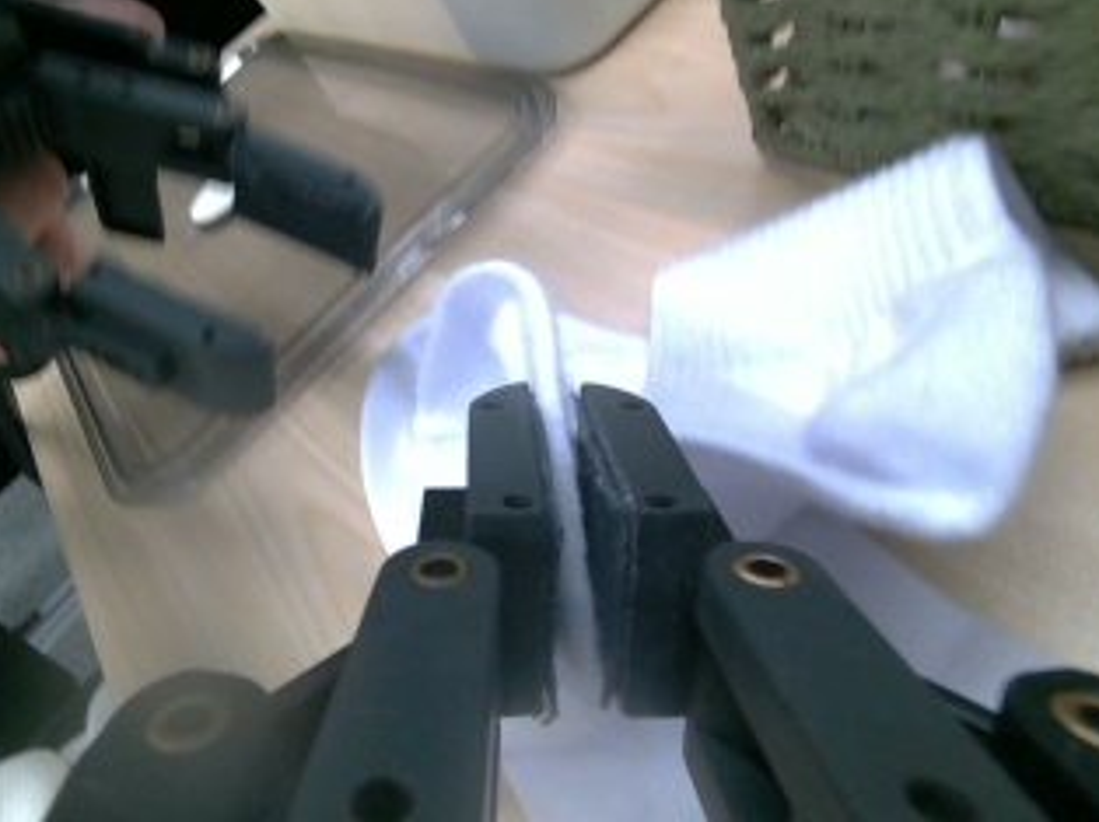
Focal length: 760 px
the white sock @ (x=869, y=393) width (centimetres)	5.8
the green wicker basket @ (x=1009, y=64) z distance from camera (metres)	0.138
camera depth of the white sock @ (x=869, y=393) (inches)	4.5
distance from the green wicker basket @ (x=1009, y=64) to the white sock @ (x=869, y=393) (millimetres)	76
